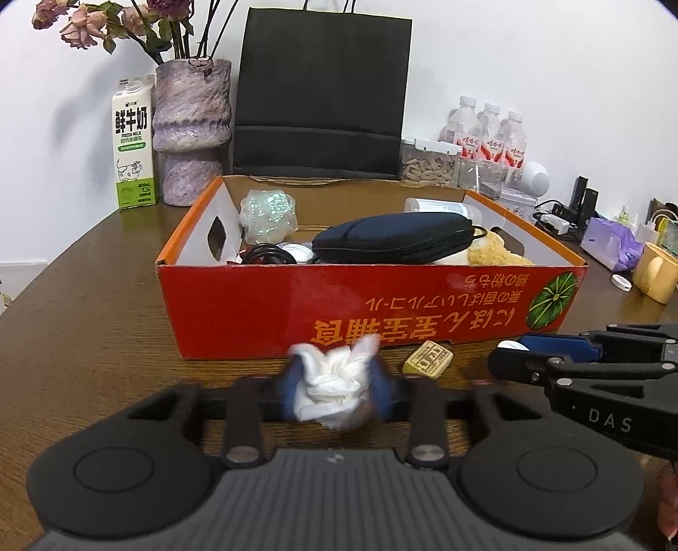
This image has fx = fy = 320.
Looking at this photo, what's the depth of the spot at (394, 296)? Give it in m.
roughly 0.186 meters

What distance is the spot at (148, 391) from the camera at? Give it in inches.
roughly 6.4 inches

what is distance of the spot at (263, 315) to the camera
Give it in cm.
roughly 17.8 centimeters

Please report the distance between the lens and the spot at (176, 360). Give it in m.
roughly 0.191 meters

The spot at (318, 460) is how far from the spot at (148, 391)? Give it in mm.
roughly 158 millimeters

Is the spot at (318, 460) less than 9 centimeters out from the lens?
yes

